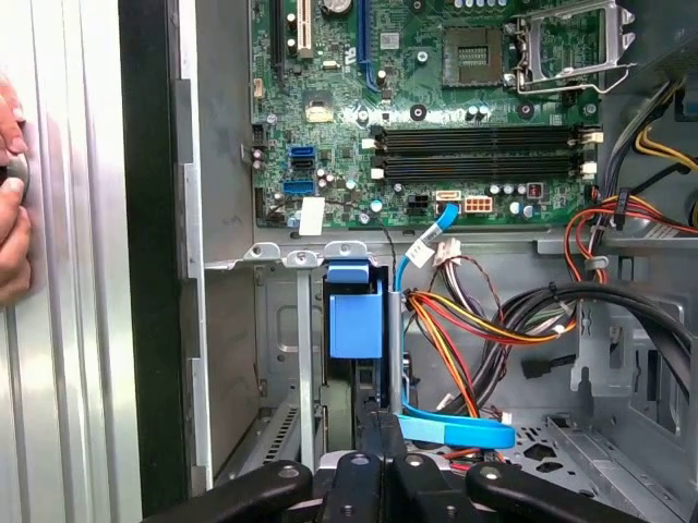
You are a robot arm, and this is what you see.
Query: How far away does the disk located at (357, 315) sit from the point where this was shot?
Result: That's 17.4 cm.
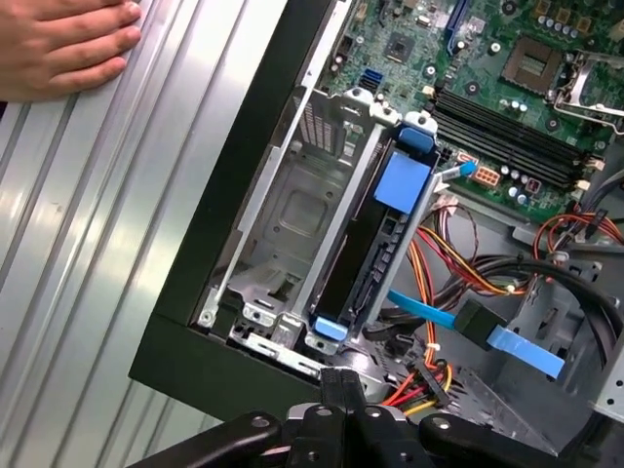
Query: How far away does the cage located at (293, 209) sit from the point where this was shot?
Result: That's 34.9 cm.
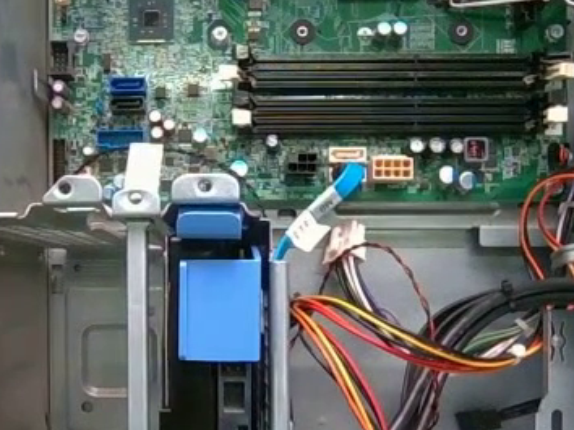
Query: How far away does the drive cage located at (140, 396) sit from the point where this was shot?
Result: That's 16.0 cm.
